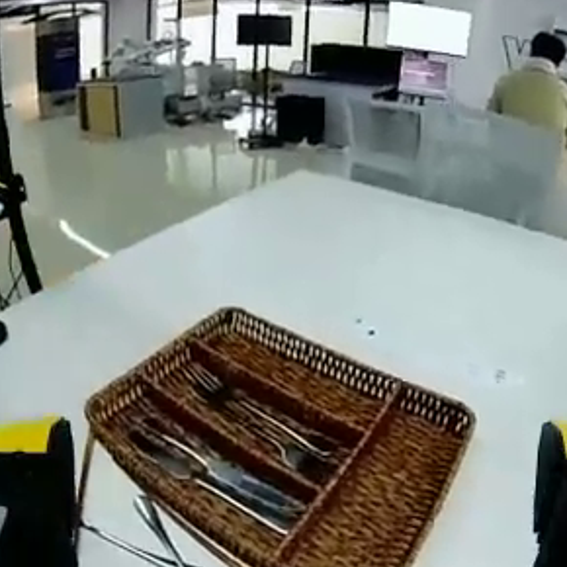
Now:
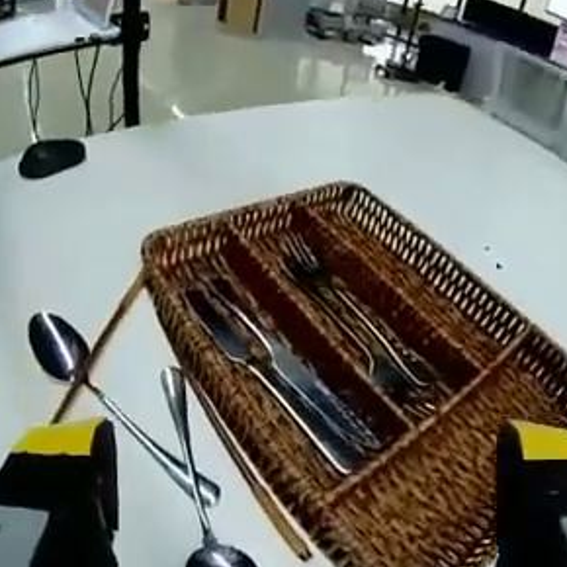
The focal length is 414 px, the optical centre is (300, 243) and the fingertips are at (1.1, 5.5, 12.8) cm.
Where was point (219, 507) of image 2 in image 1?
out of view
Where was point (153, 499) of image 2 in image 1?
out of view
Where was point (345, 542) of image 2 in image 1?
out of view
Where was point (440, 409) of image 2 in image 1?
[340, 470]
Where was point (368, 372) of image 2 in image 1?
[281, 458]
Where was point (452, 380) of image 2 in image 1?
[348, 443]
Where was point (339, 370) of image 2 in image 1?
[258, 464]
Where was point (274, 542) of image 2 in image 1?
out of view
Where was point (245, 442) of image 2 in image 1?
[210, 534]
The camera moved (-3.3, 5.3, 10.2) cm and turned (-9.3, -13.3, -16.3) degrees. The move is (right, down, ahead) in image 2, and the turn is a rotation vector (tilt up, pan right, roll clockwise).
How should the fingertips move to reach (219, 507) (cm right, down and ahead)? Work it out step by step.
In image 1: out of view, so can't triangulate
Estimated depth ≈ 22.3 cm
Right of the camera ≈ -5.2 cm
Down from the camera ≈ 17.0 cm
Offset = (right, down, depth) − fingertips = (-5.2, 17.0, 22.3) − (1.1, 5.5, 12.8) = (-6.3, 11.5, 9.5) cm
Between the fingers? no
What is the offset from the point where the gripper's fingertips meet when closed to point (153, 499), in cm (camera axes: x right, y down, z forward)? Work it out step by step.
In image 1: out of view, so can't triangulate
Estimated depth ≈ 21.4 cm
Right of the camera ≈ -9.3 cm
Down from the camera ≈ 16.3 cm
Offset = (right, down, depth) − fingertips = (-9.3, 16.3, 21.4) − (1.1, 5.5, 12.8) = (-10.4, 10.8, 8.6) cm
Between the fingers? no
